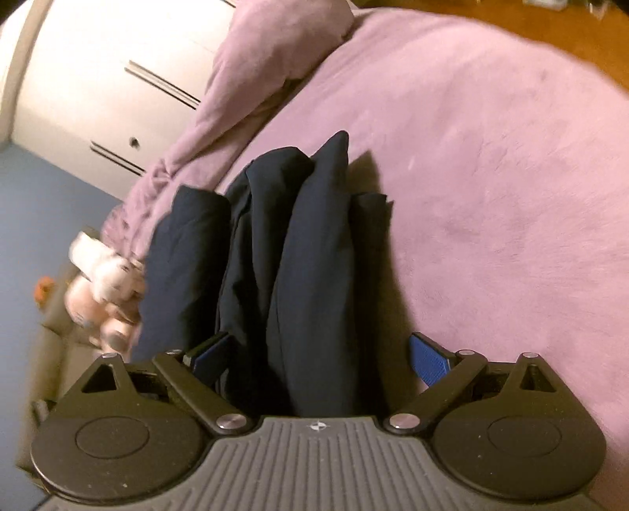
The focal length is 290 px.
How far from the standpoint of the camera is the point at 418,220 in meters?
0.169

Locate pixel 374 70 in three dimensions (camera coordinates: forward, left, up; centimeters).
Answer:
(30.5, -7.1, 24.7)

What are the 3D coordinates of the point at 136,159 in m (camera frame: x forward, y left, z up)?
(2.021, 1.538, 0.901)

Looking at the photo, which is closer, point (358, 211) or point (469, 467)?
point (469, 467)

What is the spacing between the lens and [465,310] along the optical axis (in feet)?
0.412

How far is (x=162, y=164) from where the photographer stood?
32.91 inches

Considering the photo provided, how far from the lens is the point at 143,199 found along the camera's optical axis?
0.839m

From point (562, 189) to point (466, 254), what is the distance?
0.064m

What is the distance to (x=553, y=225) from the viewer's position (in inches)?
3.99

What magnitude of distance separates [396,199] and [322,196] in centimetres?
6.1

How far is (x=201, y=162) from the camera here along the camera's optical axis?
0.662 m

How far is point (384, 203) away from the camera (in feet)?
0.632

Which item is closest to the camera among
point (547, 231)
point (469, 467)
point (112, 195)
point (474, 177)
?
point (469, 467)

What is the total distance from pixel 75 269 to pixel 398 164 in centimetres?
148.4

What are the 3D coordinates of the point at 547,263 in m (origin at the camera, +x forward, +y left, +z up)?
(0.100, -0.100, 0.001)

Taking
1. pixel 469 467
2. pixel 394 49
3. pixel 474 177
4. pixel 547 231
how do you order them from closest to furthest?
pixel 469 467 < pixel 547 231 < pixel 474 177 < pixel 394 49

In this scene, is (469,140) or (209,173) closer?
(469,140)

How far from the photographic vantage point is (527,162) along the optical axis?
122mm

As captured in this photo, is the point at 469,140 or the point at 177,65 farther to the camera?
the point at 177,65

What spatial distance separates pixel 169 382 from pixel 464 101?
0.792 feet

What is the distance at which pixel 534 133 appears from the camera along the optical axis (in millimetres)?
122

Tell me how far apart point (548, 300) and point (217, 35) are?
7.253 feet

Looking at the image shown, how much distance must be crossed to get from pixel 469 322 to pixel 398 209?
9.2cm
